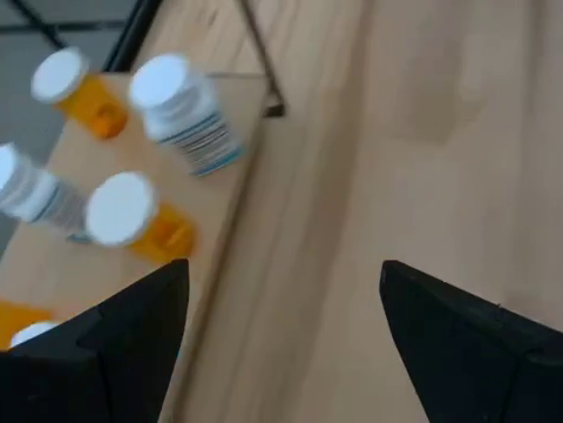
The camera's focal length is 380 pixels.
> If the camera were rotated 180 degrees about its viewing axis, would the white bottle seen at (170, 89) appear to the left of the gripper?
no
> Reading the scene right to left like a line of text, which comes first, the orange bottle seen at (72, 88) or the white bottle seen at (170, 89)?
the white bottle
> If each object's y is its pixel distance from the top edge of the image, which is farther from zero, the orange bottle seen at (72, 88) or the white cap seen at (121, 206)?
the white cap
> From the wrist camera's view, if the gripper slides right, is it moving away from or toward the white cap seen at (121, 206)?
away from
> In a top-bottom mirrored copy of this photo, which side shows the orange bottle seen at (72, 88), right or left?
left
